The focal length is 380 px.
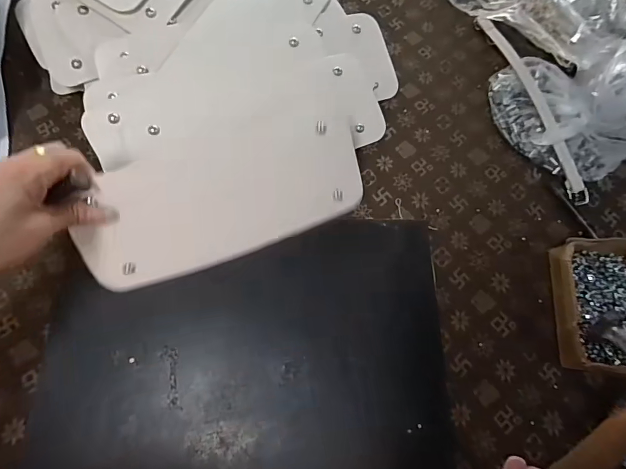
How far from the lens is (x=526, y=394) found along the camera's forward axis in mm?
399

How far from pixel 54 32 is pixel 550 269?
645mm

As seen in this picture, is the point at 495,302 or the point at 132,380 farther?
the point at 495,302

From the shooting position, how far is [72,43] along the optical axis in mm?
459

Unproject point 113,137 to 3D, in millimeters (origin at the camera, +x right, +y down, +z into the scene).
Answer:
(-224, -110, 439)

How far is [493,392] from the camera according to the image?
397mm

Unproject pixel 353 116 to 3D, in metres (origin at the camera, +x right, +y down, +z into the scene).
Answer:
(0.052, -0.151, 0.482)

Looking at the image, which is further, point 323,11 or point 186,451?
point 323,11

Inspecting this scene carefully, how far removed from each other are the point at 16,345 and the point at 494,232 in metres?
0.53

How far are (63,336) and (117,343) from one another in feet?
0.18

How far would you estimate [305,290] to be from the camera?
41.3cm

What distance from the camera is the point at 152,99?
453mm

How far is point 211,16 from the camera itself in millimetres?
475

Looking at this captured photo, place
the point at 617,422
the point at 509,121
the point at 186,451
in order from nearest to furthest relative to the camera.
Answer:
the point at 617,422, the point at 186,451, the point at 509,121

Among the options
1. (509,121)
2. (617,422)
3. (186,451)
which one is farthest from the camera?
(509,121)

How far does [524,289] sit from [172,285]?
389mm

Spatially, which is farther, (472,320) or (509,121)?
(509,121)

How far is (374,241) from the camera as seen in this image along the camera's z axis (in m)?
0.43

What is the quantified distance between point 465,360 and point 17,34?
68.2cm

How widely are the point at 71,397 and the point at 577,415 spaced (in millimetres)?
506

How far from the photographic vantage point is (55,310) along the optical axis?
406 mm

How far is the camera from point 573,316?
1.278 ft

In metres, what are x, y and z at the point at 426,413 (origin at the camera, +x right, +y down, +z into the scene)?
(0.115, 0.179, 0.386)
